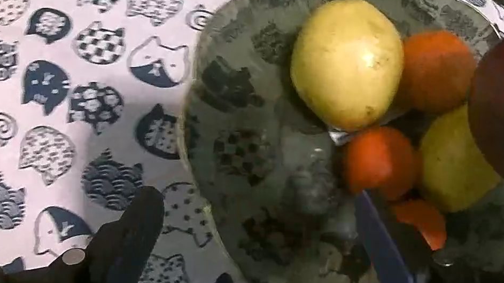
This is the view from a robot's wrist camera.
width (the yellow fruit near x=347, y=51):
6.9 cm
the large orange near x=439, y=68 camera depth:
18.1 cm
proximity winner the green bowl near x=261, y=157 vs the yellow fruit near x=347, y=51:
the yellow fruit
